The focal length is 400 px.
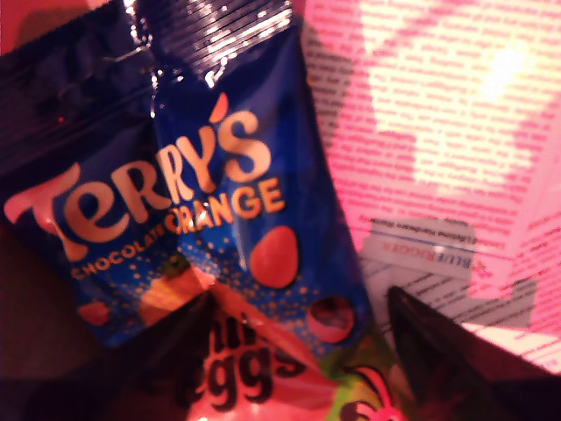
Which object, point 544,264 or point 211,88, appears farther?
point 544,264

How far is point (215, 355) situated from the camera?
11.8 centimetres

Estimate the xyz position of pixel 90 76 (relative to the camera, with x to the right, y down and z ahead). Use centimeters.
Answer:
(-5.1, -3.6, 10.4)

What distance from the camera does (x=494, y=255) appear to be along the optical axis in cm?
12.3

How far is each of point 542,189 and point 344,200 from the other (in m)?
0.056

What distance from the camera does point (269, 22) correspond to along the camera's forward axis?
0.091 meters

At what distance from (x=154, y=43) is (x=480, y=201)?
99mm

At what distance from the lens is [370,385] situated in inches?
4.51

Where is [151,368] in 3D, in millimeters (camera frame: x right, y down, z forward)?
(-30, 34, 88)

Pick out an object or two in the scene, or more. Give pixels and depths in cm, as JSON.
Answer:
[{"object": "printed white sheet", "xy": [421, 132], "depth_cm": 11.3}]

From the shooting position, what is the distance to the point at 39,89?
0.357ft

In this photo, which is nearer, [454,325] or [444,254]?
[454,325]

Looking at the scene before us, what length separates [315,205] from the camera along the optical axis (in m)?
0.100

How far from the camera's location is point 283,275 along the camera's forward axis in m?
0.105

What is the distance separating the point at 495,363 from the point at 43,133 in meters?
0.126

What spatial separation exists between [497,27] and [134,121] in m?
0.097

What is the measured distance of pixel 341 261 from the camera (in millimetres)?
107
